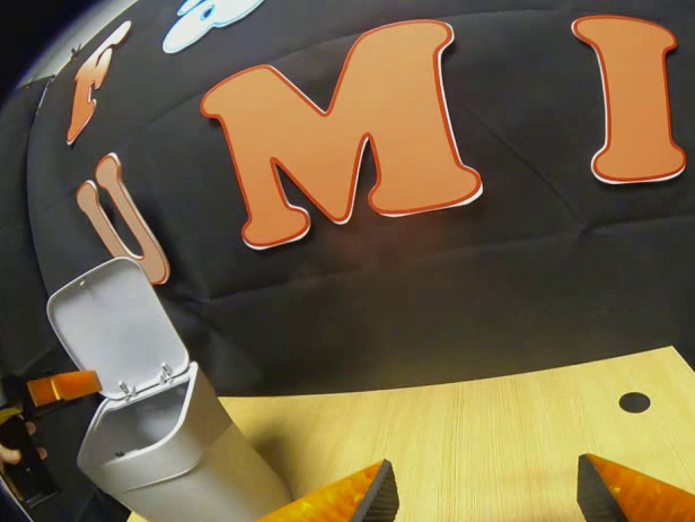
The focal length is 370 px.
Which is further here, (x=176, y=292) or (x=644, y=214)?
(x=176, y=292)

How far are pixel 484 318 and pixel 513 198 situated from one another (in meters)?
0.201

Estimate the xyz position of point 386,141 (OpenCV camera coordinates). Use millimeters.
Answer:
(37, -162, 417)

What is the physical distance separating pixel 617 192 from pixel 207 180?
560 mm

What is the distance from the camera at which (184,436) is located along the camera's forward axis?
28.5 centimetres

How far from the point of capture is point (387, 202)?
44.6cm

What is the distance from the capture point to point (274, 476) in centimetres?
42.5

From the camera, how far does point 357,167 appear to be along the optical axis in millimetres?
435

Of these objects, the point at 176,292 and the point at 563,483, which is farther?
the point at 176,292

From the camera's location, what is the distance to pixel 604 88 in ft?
1.071

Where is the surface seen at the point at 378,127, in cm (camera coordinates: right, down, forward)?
(2.6, -18.2, 41.2)

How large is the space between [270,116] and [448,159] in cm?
23.6

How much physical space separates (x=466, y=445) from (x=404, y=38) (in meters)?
0.607

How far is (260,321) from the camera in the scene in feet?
1.871

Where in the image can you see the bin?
(166, 457)

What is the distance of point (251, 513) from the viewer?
311mm

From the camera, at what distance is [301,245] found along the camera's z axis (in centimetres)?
49.6

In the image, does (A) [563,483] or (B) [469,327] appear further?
(B) [469,327]
